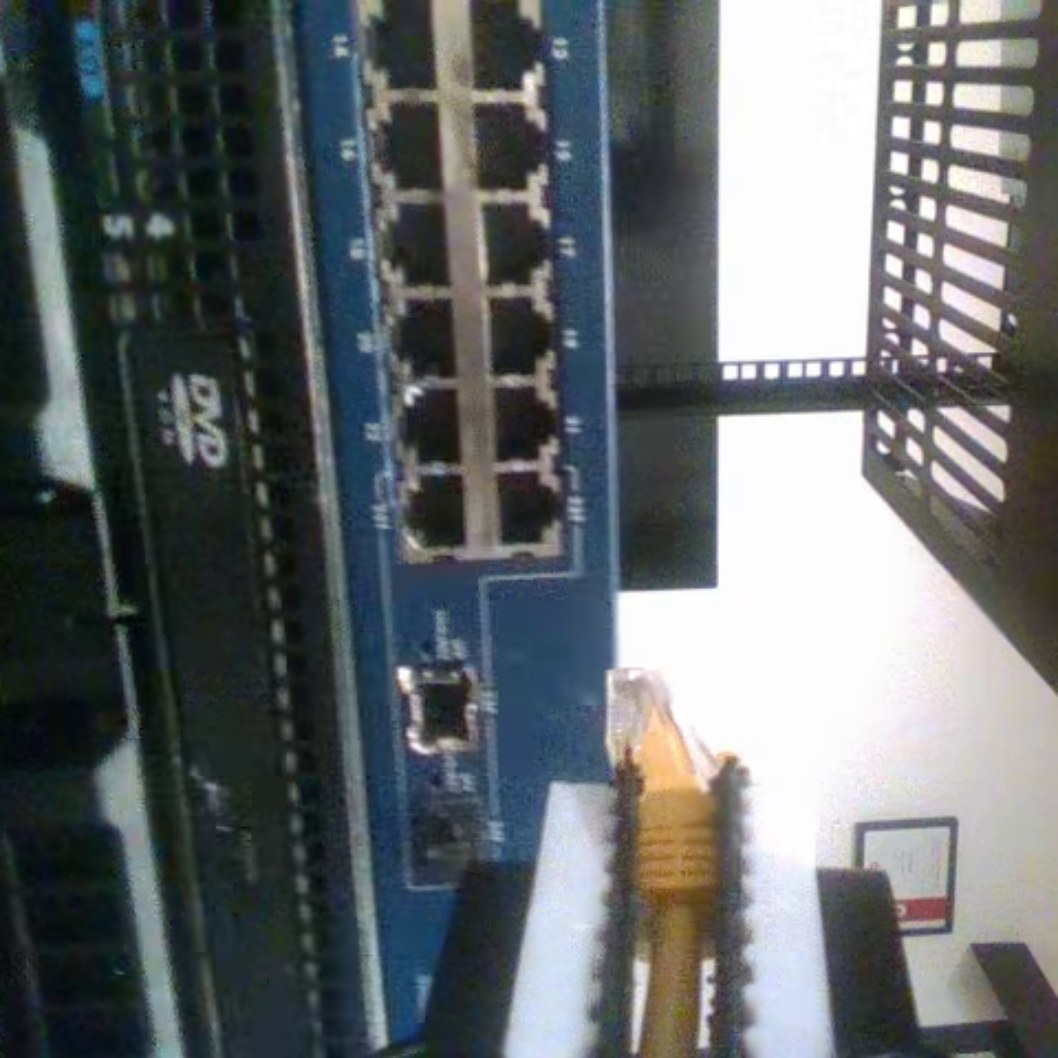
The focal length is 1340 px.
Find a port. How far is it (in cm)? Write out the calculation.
Position in the image: (510, 142)
Edge pixels: (509, 104), (509, 188)
Size in the image = 188 - 104 = 84 px
Real size ~ 1.2 cm
Distance = focal length * real size / size in the image = 1340 * 1.2 / 84 = 19.1 cm
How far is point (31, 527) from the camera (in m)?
0.20
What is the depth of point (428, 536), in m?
0.22
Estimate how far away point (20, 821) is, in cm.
20.5
